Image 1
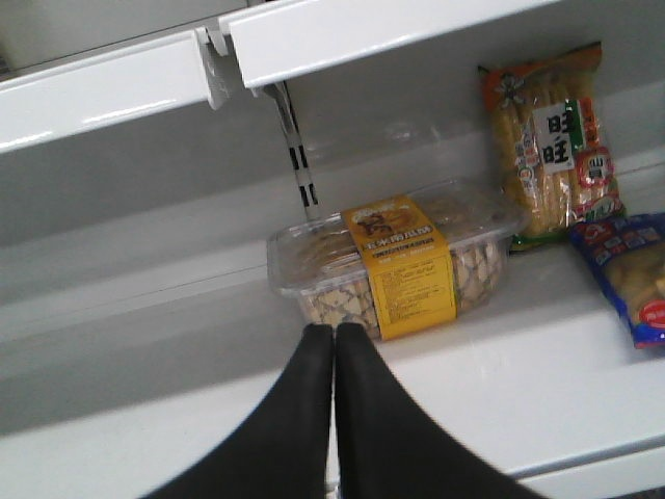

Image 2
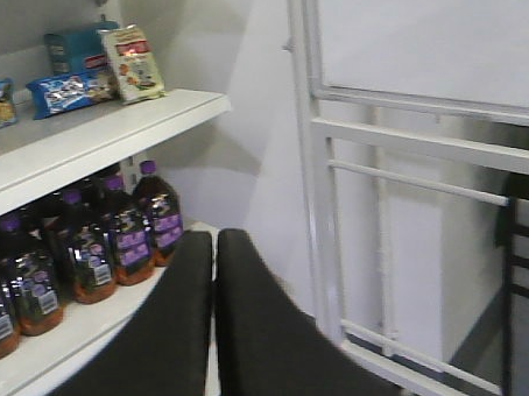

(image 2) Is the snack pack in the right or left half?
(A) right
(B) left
B
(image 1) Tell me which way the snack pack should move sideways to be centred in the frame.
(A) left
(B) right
A
